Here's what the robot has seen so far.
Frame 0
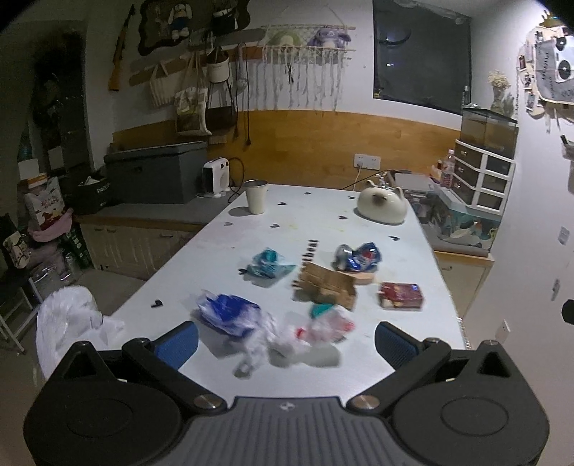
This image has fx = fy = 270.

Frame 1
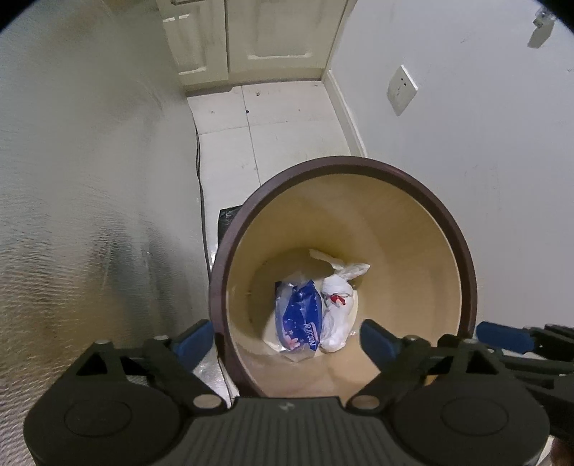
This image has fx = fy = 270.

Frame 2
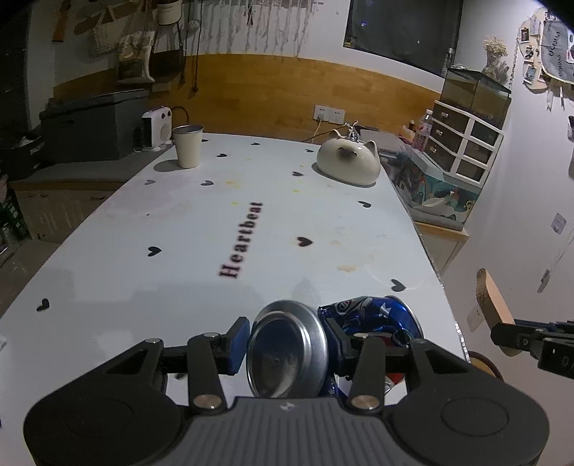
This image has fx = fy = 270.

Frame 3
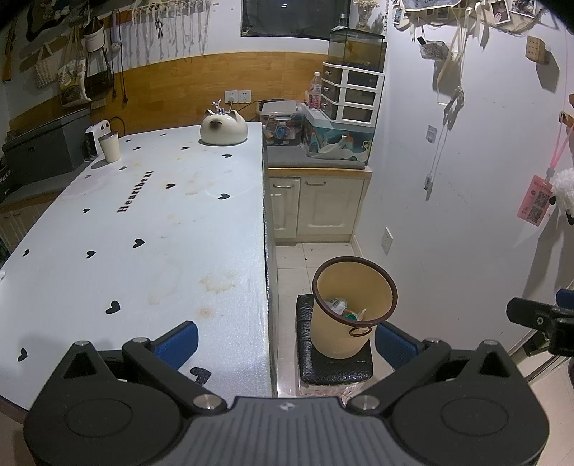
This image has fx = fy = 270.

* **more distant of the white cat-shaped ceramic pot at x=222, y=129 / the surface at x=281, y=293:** surface at x=281, y=293
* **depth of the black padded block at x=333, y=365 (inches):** 32.6
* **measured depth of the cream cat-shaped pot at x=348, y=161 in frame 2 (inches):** 24.7
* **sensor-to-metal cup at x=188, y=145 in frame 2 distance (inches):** 23.4
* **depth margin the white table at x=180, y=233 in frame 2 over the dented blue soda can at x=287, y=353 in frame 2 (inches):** 12.4
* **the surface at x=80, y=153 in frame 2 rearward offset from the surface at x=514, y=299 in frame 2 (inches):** 17.5
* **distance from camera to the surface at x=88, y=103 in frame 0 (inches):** 56.4
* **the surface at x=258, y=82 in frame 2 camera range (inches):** 48.4
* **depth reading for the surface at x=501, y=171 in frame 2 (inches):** 31.7
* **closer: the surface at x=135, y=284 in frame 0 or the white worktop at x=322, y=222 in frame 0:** white worktop at x=322, y=222 in frame 0
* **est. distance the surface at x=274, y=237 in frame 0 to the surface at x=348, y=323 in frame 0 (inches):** 16.6
